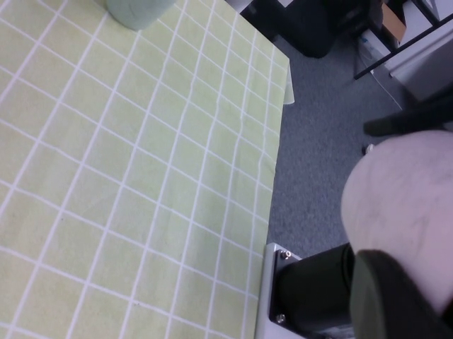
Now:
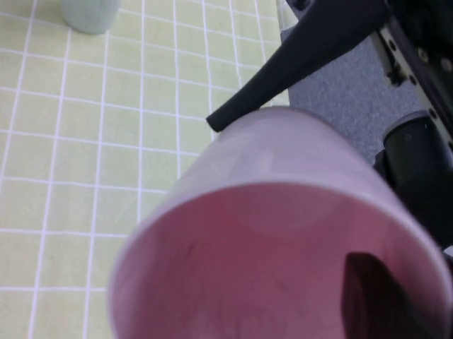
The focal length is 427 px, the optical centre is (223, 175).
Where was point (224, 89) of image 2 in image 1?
[225, 128]
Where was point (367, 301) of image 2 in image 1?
on the gripper
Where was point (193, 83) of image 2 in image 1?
[200, 111]
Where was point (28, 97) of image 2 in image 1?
[46, 52]
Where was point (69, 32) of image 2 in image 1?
[105, 15]
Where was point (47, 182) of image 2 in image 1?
[34, 139]
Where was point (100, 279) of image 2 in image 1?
[55, 258]
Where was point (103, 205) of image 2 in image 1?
[82, 185]
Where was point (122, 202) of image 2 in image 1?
[102, 190]
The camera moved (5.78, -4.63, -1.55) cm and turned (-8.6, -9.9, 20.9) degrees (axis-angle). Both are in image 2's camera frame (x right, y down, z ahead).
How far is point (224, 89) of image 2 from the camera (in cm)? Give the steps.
Match in image 1: (225, 128)
Lens distortion: small
With the camera's turn undone = (225, 128) rotated by (8.6, 9.9, -20.9) degrees = (269, 51)
Disparity in x = 269 - 224 = 45 px
Pixels from centre = 269 - 223 = 46 px
Depth = (focal length * move right - pixels from centre * move ahead) / disparity = (427 * 5.78 - 46 * (-1.55)) / 45 = (2468.06 - (-71.3)) / 45 = 2539.36 / 45 = 56.4 cm
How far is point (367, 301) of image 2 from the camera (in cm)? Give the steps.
Match in image 1: it moves with the camera, so can't triangulate
Estimated depth ~ 9.4 cm
